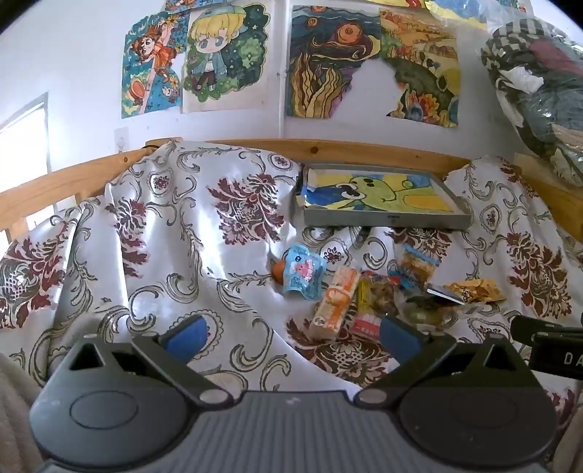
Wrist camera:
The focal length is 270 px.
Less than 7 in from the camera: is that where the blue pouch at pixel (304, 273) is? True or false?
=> false
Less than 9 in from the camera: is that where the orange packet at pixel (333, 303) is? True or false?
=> false
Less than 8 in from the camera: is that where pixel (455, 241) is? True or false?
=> false
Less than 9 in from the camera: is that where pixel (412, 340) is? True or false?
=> true
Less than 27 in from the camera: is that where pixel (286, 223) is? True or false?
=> true
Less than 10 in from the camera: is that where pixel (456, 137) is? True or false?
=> false
